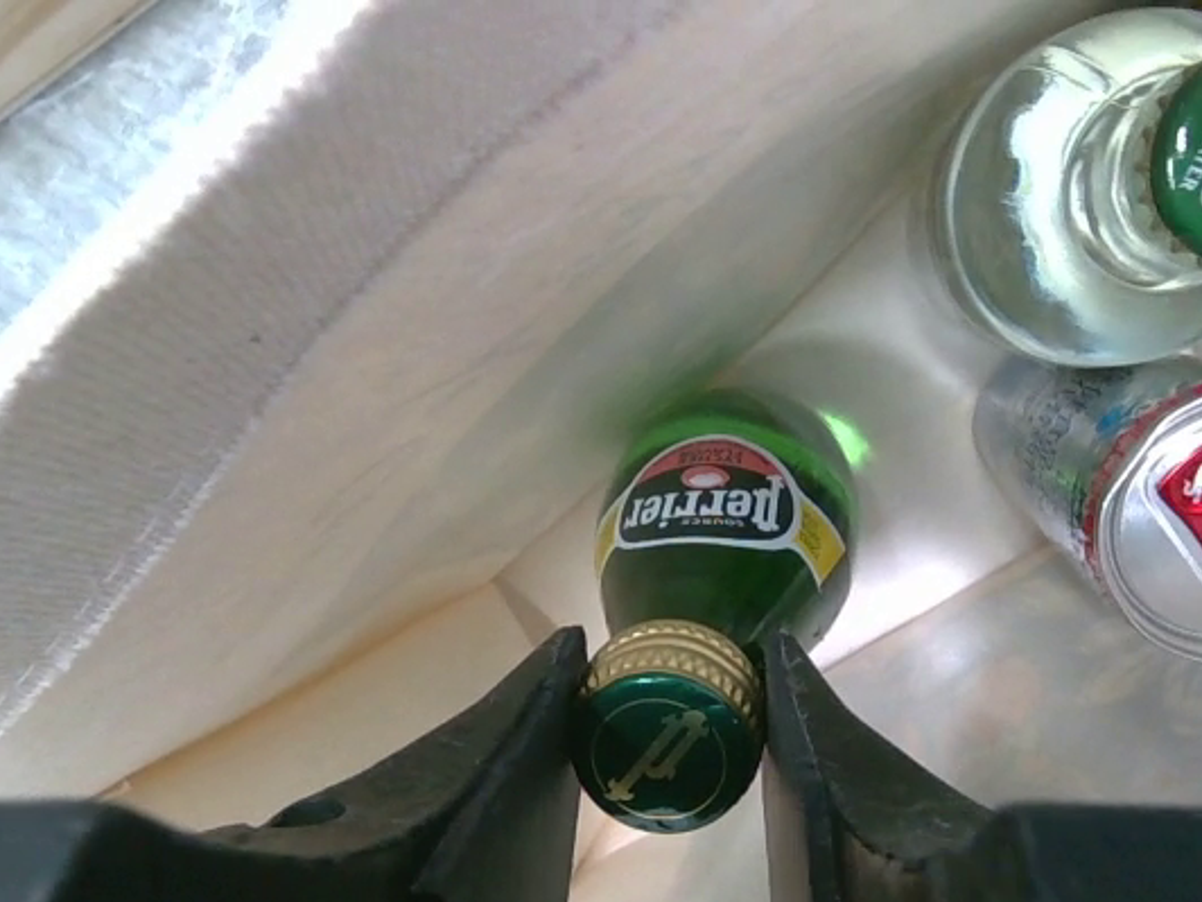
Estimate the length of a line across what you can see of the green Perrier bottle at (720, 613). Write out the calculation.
Real size ≈ 4.6 cm
Endpoints: (605, 598), (827, 627)
Size in the image = √((827 - 605)² + (627 - 598)²) = 224 px
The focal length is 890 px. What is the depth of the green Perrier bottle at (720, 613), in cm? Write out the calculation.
Depth = focal length × real size / size in the image = 890 × 4.6 / 224 = 18.3 cm
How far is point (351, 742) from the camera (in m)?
0.23
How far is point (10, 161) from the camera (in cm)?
30.6
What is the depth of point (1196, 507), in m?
0.15
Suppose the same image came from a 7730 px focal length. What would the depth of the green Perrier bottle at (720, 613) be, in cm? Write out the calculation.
Depth = focal length × real size / size in the image = 7730 × 4.6 / 224 = 158.7 cm
